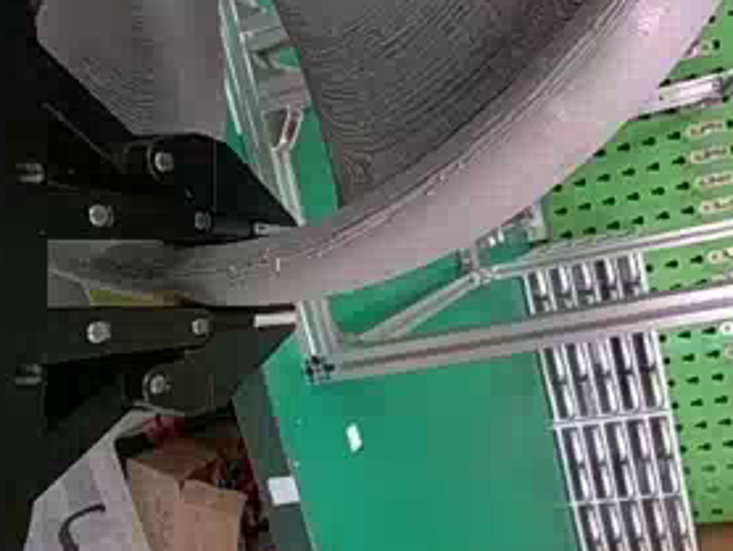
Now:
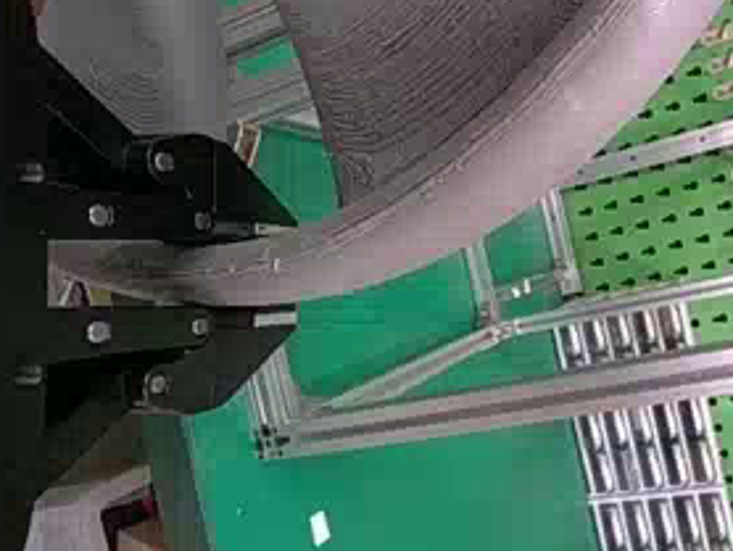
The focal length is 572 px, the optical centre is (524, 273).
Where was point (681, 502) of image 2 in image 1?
[633, 425]
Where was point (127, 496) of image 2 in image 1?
[136, 428]
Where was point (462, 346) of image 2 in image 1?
[452, 290]
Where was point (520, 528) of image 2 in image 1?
[499, 445]
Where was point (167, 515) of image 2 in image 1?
[247, 425]
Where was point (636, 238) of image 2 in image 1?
[598, 189]
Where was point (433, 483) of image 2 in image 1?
[432, 405]
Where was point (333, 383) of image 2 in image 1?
[360, 320]
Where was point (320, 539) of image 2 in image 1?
[354, 445]
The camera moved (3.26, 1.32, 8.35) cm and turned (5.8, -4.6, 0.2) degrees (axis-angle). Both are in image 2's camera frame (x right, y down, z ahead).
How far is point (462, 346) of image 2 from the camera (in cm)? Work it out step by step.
Same point in image 1: (452, 290)
Lens distortion: small
Corrected for the turn = (452, 290) rotated by (-5.8, 4.6, -0.2) degrees = (498, 348)
Parallax in x = 498 - 462 = 36 px
Pixels from centre = 498 - 524 = -26 px
Depth = (focal length * move right - pixels from centre * move ahead) / parallax = (572 * 3.26 - (-26) * 8.35) / 36 = (1864.72 - (-217.1)) / 36 = 2081.82 / 36 = 57.8 cm
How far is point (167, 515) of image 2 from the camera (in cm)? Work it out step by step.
Same point in image 1: (247, 425)
Lens distortion: small
Corrected for the turn = (247, 425) rotated by (-5.8, 4.6, -0.2) degrees = (295, 483)
Parallax in x = 295 - 167 = 128 px
Pixels from centre = 295 - 524 = -229 px
Depth = (focal length * move right - pixels from centre * move ahead) / parallax = (572 * 3.26 - (-229) * 8.35) / 128 = (1864.72 - (-1912.15)) / 128 = 3776.87 / 128 = 29.5 cm
